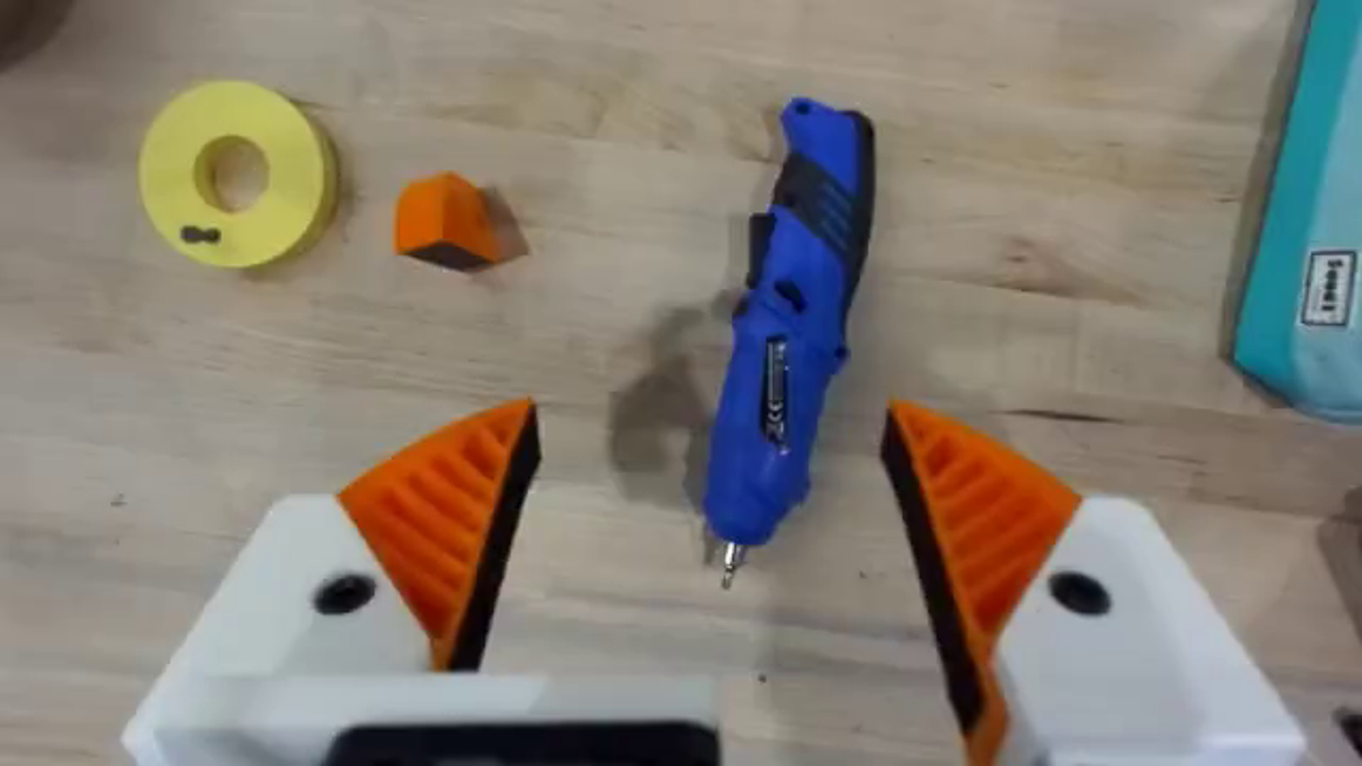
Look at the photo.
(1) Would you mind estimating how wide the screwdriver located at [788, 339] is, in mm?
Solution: Approx. 54 mm
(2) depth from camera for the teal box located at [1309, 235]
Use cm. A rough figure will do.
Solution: Approx. 35 cm
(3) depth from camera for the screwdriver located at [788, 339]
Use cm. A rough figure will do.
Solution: Approx. 35 cm
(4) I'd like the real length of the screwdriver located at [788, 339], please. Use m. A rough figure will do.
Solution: Approx. 0.20 m
